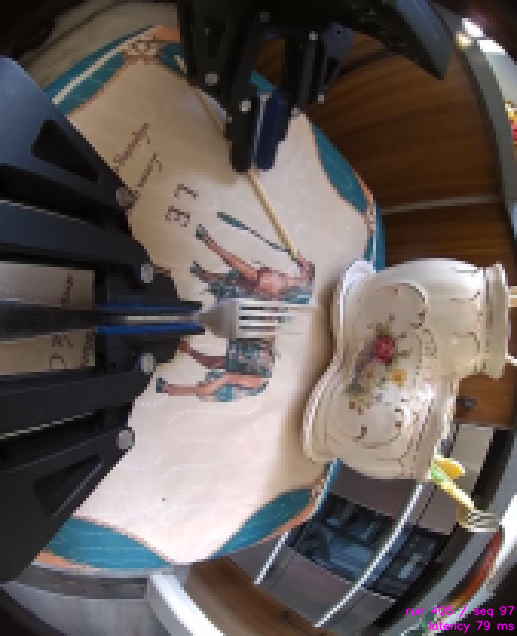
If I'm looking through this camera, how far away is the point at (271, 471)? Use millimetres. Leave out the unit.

173

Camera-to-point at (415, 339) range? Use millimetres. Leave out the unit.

133

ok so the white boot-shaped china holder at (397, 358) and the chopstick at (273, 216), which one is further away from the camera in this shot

chopstick

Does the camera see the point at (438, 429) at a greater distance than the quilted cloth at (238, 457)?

Nope.

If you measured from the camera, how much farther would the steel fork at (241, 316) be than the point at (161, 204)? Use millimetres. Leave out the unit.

25

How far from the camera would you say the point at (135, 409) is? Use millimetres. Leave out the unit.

110

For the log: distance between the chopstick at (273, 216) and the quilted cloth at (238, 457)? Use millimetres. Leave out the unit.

174

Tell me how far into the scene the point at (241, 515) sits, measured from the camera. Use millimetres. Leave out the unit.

156

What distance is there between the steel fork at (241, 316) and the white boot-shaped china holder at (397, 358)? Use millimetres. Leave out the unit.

106

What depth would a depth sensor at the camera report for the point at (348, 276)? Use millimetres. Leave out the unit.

195

